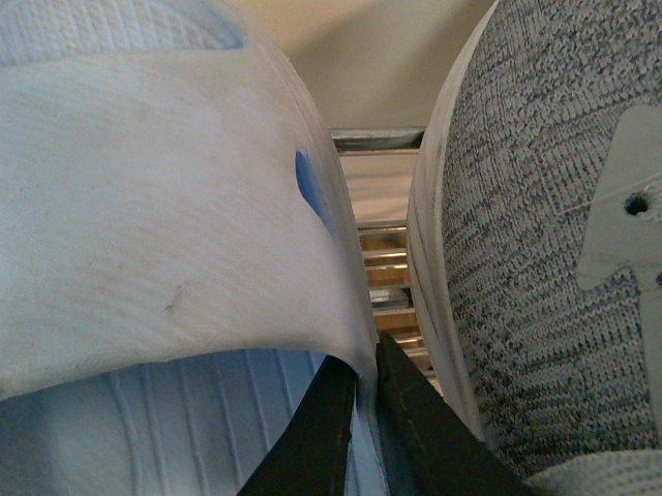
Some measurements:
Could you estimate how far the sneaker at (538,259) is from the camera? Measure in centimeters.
Depth: 9.4 centimeters.

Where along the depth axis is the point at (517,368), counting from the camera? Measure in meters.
Depth: 0.097 meters.

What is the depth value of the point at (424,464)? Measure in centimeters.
The camera is 6.1 centimeters from the point at (424,464).

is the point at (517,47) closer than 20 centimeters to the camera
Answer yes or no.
Yes

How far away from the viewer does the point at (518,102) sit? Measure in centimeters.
Roughly 10.4 centimeters.

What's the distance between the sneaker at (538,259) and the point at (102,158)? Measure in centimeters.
~9.0 centimeters

